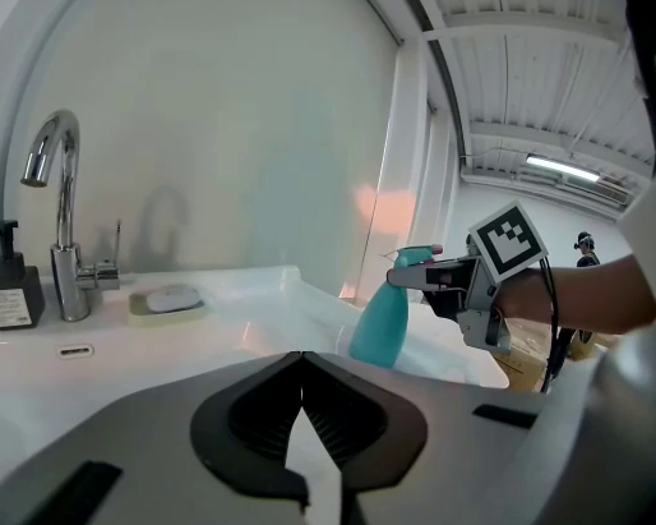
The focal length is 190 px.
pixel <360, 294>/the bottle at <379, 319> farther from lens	pixel <360, 294>
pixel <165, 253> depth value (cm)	37.8
